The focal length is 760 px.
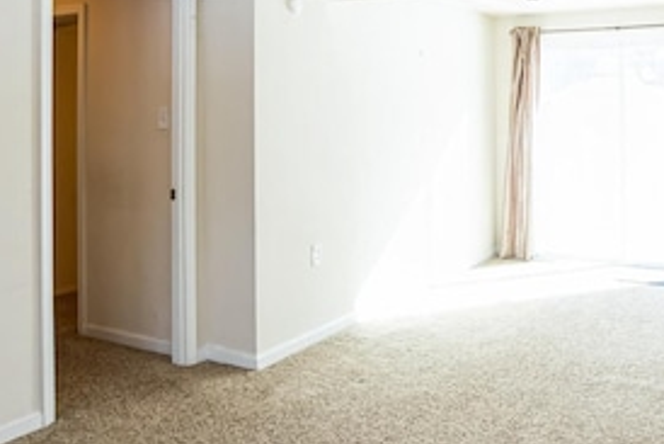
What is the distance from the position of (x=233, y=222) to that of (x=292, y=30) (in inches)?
44.3

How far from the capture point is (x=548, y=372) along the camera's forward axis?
402cm

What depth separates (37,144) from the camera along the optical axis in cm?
342

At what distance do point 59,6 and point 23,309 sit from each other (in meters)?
2.23

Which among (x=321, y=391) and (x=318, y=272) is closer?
(x=321, y=391)

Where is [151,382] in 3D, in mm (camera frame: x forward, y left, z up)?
(4125, 902, -791)

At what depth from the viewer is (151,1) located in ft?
14.3

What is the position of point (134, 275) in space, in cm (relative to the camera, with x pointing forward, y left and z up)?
(472, 116, -29)

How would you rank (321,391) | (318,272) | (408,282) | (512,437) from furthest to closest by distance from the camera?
(408,282) → (318,272) → (321,391) → (512,437)

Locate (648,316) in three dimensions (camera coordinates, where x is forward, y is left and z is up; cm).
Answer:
(496, -210, -61)

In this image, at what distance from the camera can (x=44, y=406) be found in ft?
11.8

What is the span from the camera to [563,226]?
6.84m

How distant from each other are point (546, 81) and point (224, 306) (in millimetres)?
3892

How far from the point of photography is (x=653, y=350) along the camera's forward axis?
169 inches

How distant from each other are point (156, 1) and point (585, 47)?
155 inches

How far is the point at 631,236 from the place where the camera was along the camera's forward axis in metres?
6.53

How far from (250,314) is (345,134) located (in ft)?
4.26

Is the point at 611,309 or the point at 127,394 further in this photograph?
the point at 611,309

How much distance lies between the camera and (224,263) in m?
4.31

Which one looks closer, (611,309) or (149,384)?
(149,384)

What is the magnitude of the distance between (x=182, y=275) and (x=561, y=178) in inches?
152

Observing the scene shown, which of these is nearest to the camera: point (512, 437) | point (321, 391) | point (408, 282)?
point (512, 437)

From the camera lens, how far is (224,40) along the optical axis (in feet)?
13.5
